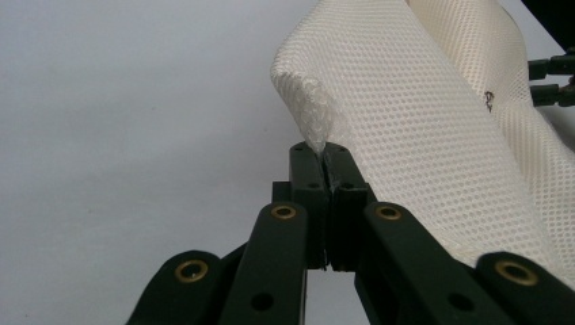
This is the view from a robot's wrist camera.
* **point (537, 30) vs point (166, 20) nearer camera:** point (166, 20)
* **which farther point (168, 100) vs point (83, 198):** point (168, 100)
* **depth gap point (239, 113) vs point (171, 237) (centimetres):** 4.8
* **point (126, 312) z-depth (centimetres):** 13.9
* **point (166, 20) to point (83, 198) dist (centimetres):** 14.1
